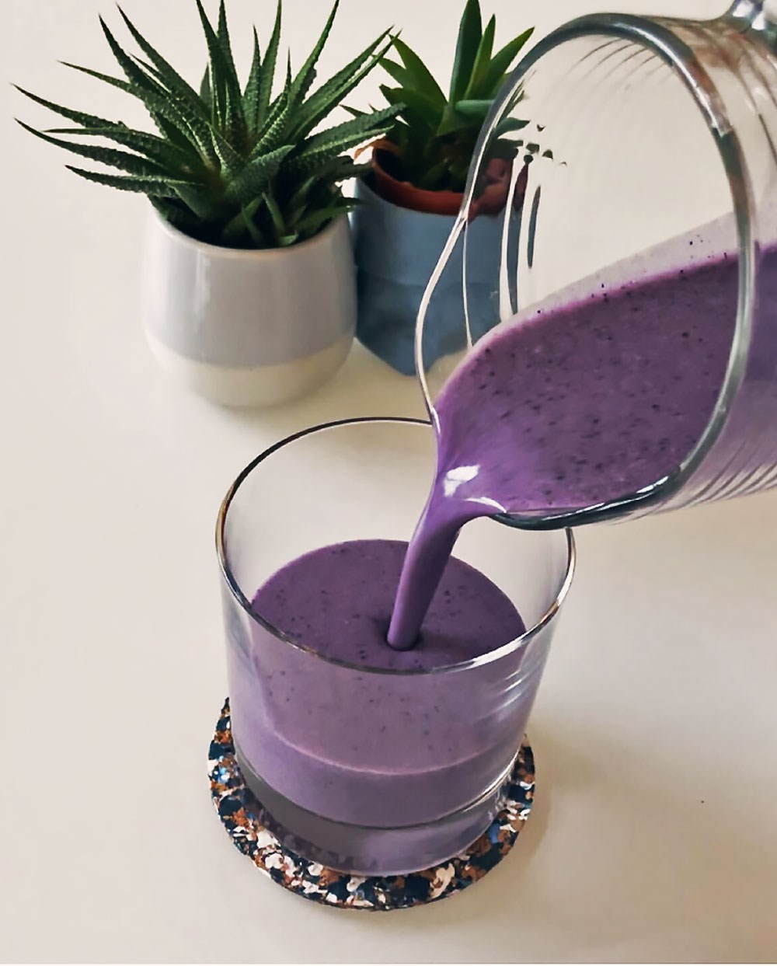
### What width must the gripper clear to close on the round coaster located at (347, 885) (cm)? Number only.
8.1

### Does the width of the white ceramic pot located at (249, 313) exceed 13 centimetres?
No

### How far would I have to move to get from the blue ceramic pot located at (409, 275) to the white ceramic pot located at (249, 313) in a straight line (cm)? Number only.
6.3

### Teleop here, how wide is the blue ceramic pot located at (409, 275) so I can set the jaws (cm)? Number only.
6.6

